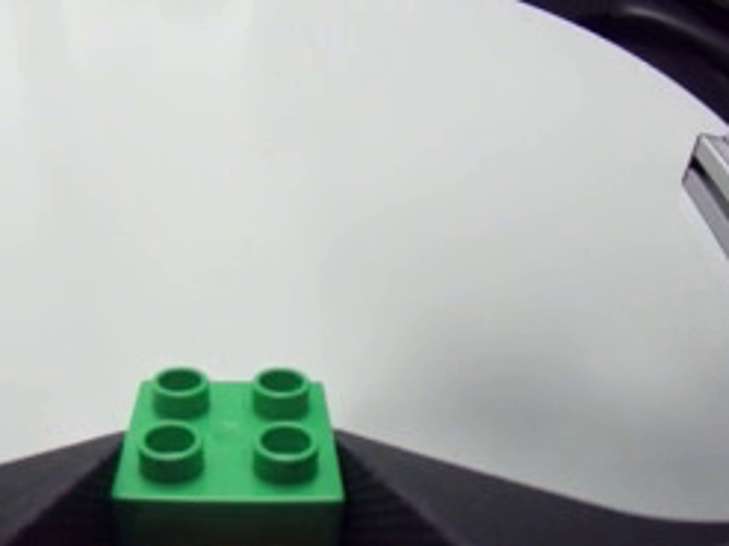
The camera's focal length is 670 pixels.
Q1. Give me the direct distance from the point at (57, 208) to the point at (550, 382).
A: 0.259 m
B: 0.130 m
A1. A

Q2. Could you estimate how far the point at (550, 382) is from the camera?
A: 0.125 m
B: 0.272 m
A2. B

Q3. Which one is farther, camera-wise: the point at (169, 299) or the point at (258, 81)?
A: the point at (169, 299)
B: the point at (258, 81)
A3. B

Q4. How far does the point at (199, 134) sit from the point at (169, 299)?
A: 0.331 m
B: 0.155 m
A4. B

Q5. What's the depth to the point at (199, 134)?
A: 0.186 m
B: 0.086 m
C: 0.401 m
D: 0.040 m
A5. C

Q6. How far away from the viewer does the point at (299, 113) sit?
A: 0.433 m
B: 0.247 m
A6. A

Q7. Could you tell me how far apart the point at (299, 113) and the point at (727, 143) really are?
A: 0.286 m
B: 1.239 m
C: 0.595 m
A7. A

